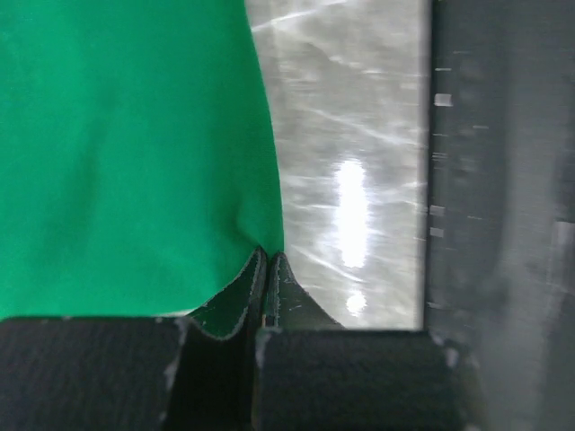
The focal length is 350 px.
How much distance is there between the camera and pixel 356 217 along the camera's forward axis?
0.176m

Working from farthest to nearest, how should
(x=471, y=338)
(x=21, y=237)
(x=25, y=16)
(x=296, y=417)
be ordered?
(x=471, y=338) > (x=21, y=237) > (x=25, y=16) > (x=296, y=417)

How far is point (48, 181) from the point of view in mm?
165

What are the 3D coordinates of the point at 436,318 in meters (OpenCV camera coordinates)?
(0.081, 0.055, 0.190)

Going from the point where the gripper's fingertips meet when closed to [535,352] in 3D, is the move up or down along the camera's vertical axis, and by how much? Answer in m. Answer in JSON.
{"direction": "down", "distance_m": 0.058}

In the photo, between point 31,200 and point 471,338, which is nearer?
point 31,200

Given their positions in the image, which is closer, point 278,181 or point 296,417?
point 296,417

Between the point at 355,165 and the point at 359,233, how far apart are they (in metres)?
0.034

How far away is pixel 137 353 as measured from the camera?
3.1 cm

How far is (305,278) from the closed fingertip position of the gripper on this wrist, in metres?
0.040

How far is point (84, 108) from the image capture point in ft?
0.516

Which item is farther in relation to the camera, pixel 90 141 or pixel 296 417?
pixel 90 141

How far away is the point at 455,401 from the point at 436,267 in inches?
6.59

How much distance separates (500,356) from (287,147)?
166 mm

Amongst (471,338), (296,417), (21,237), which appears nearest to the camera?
(296,417)

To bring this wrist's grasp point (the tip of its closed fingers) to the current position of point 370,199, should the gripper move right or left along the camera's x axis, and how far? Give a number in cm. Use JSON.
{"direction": "right", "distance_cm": 4.8}

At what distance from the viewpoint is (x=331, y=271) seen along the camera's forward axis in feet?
0.598

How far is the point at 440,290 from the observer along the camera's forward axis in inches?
7.33

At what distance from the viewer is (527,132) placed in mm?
166

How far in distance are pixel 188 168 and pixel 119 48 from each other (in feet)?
0.191

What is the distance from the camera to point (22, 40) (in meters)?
0.150

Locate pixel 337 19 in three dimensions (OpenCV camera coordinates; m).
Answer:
(0.022, -0.087, 0.153)

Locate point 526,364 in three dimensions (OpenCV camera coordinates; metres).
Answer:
(0.136, 0.083, 0.197)

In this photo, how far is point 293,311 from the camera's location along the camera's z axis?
0.084 metres

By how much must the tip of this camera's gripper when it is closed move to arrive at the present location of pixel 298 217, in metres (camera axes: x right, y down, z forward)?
(0.012, -0.018, 0.025)

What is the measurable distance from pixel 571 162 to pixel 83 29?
9.20 inches

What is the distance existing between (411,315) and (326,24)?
0.152 meters
